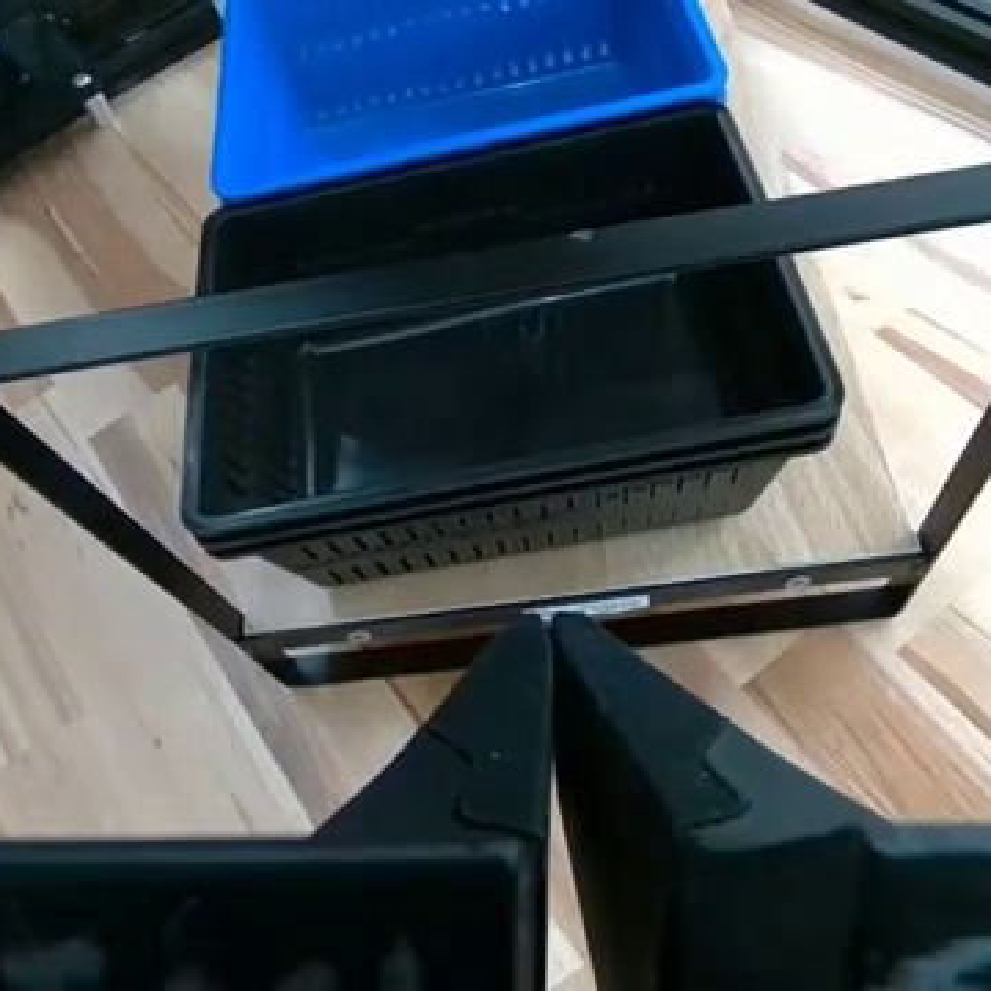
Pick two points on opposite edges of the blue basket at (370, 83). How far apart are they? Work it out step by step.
Physical size ≈ 15.8 cm
Edge pixels: (218, 101), (722, 101)
Size in the image = 722 − 218 = 504 px
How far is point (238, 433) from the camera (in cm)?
24.2
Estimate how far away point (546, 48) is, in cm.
35.0
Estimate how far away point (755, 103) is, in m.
0.414
